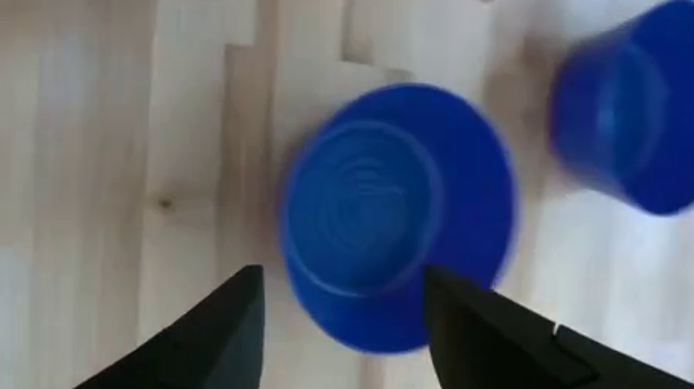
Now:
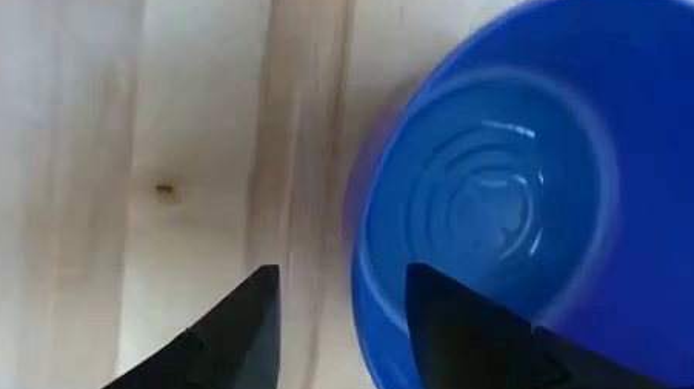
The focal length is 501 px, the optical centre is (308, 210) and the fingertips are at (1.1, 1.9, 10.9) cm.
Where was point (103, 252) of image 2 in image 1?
[129, 249]
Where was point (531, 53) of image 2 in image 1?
[379, 114]
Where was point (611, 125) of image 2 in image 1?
[433, 156]
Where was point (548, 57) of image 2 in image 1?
[390, 116]
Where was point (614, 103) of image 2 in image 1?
[432, 141]
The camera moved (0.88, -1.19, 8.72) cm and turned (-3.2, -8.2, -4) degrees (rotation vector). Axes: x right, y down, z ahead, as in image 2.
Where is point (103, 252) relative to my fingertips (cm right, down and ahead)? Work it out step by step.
Match in image 1: (129, 249)
Lens distortion: small
With the camera's turn undone = (129, 249) rotated by (3.2, 8.2, 4) degrees = (205, 210)
Disparity in x = 205 - 103 = 102 px
Pixels from centre = 205 - 308 = -103 px
Depth = (focal length * move right - pixels from centre * move ahead) / disparity = (501 * 0.88 - (-103) * 8.72) / 102 = (440.88 - (-898.16)) / 102 = 1339.04 / 102 = 13.1 cm
Right of the camera = (x - centre x) * depth / focal length = (103 - 308) * 13.1 / 501 = -5.4 cm
Down from the camera = (y - centre y) * depth / focal length = (252 - 210) * 13.1 / 501 = 1.1 cm
From the fingertips = (right, down, depth) - fingertips = (-5.4, 1.1, 13.1) - (1.1, 1.9, 10.9) = (-6.5, -0.8, 2.2) cm
Between the fingers? no
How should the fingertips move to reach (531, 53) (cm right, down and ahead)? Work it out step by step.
Match in image 1: (379, 114)
Lens distortion: small
With the camera's turn undone = (379, 114) rotated by (3.2, 8.2, 4) degrees = (463, 89)
Disparity in x = 463 - 531 = -68 px
Pixels from centre = 463 - 308 = 155 px
Depth = (focal length * move right - pixels from centre * move ahead) / disparity = (501 * 0.88 - 155 * 8.72) / (-68) = (440.88 - 1351.6) / (-68) = -910.72 / (-68) = 13.4 cm
Right of the camera = (x - centre x) * depth / focal length = (531 - 308) * 13.4 / 501 = 6.0 cm
Down from the camera = (y - centre y) * depth / focal length = (53 - 210) * 13.4 / 501 = -4.2 cm
From the fingertips = (right, down, depth) - fingertips = (6.0, -4.2, 13.4) - (1.1, 1.9, 10.9) = (4.9, -6.1, 2.5) cm
Between the fingers? no
